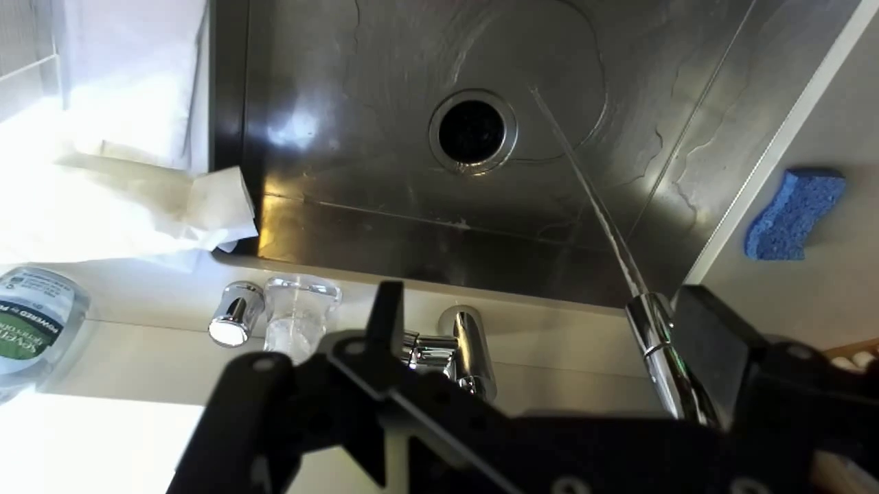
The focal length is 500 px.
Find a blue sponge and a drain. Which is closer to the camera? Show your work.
Blue sponge: at (796, 214), depth ~ 54.8 cm
Drain: at (471, 132), depth ~ 66.1 cm
Depths: 54.8 < 66.1
Answer: blue sponge
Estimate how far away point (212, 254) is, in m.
0.524
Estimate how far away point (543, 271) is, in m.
0.714
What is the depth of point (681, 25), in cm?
60.8
